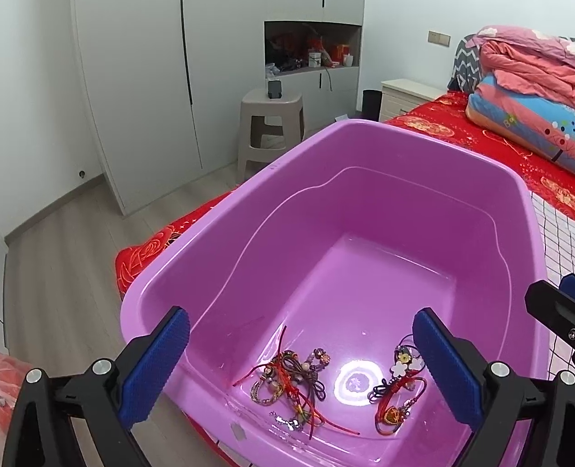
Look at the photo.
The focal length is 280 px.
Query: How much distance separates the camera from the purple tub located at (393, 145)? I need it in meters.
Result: 0.325 m
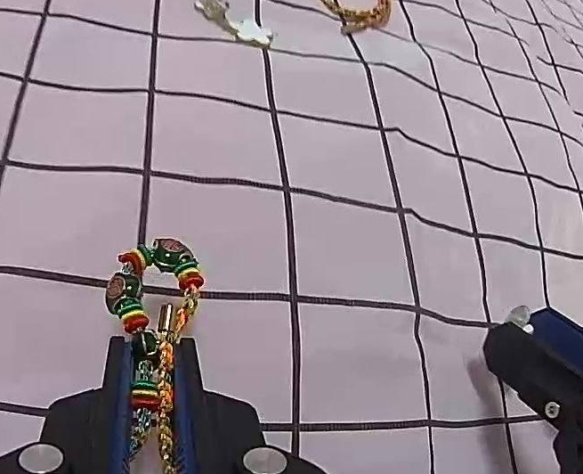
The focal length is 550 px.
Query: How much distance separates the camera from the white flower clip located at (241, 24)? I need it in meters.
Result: 0.227 m
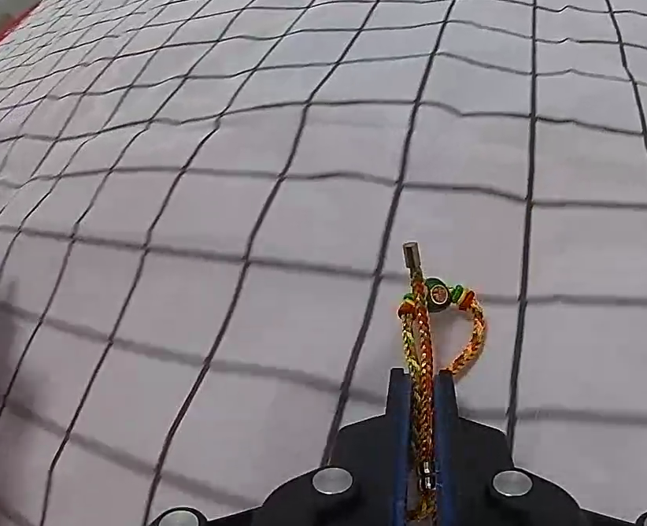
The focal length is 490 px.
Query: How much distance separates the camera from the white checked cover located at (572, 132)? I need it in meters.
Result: 0.160 m
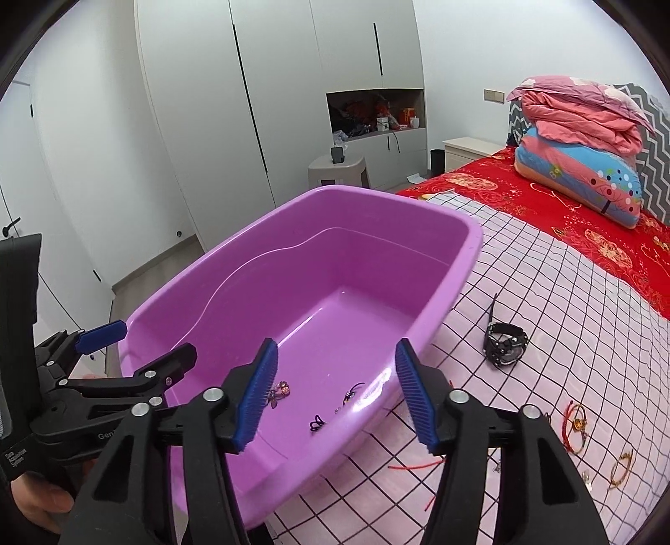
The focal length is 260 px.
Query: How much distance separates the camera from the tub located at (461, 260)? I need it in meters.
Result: 0.198 m
